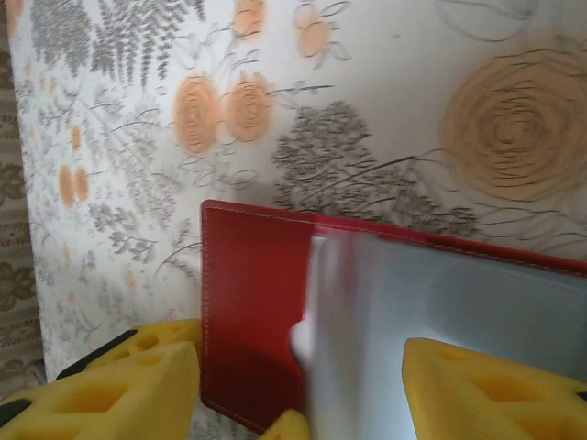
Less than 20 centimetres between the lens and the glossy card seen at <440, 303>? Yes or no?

yes

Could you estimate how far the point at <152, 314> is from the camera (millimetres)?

Roughly 243 millimetres from the viewpoint.

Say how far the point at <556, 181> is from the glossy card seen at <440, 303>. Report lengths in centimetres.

Best guess: 4.4 centimetres.

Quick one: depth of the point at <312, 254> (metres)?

Its depth is about 0.133 metres.

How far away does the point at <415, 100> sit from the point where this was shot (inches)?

Maybe 4.3 inches.

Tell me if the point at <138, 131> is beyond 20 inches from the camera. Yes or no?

no

